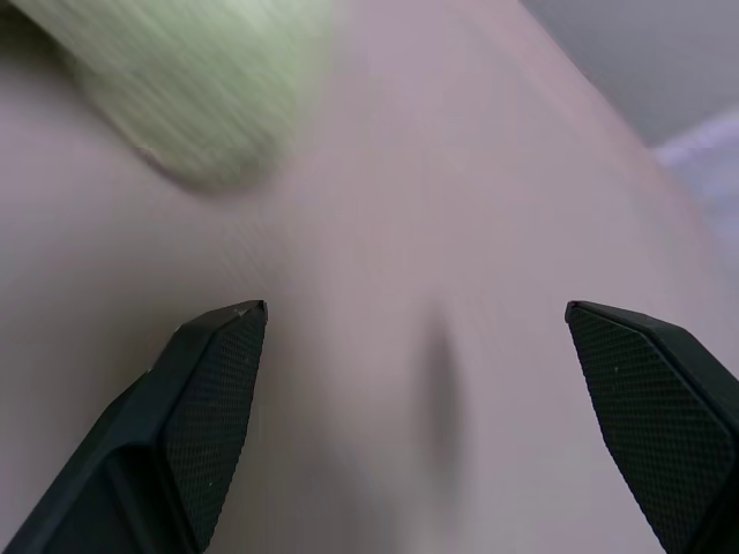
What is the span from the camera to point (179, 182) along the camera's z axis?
0.390 ft

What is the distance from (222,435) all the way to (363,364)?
6.3 centimetres

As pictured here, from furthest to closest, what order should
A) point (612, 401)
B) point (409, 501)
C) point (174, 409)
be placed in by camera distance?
1. point (409, 501)
2. point (612, 401)
3. point (174, 409)

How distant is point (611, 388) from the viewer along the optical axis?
86mm

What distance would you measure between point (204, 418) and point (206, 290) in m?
0.049

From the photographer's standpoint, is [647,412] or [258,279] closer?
[647,412]

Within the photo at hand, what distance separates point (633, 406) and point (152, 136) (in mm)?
124

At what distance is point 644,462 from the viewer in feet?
0.243

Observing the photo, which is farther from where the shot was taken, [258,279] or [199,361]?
[258,279]

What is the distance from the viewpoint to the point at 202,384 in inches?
2.64

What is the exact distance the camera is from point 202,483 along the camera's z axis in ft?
0.220

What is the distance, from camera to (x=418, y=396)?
0.467ft

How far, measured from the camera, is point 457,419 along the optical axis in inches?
5.87

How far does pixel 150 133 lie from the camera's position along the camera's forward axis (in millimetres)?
117

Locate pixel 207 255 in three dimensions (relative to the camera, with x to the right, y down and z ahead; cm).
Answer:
(-4.1, -0.6, 11.6)

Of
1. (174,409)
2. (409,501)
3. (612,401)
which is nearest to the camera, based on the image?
(174,409)

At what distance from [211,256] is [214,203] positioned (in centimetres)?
1.6

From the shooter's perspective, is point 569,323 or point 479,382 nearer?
point 569,323

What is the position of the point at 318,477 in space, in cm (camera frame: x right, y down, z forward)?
(-1.2, 4.6, 10.6)

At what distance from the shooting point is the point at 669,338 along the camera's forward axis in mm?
72

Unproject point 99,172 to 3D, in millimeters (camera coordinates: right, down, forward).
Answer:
(-63, -25, 106)

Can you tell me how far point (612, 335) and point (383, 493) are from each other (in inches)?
2.76

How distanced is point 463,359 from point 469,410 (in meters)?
0.019
